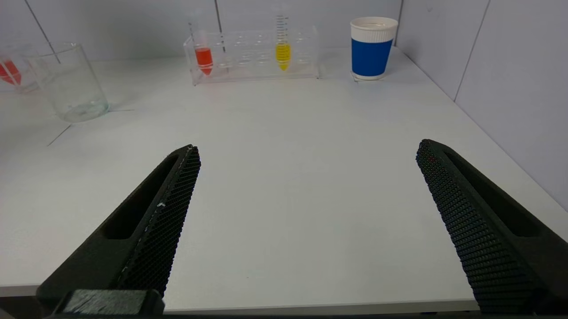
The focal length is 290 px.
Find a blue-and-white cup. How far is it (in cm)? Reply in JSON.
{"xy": [373, 29], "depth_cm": 45.6}
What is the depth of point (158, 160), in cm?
36.5
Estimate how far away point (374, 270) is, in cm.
23.3
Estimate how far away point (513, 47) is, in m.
0.328
